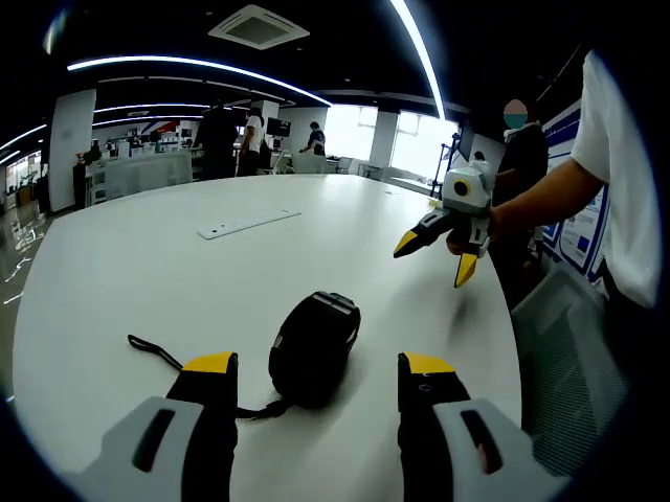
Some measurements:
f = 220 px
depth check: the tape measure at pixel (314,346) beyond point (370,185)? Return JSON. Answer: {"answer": false}
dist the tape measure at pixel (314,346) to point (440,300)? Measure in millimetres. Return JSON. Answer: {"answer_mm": 276}
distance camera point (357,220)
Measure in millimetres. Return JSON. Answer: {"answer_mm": 644}
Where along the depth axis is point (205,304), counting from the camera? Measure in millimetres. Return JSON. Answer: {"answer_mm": 235}
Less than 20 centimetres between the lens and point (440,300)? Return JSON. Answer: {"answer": false}
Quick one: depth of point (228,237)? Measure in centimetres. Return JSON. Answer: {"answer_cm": 40.4}
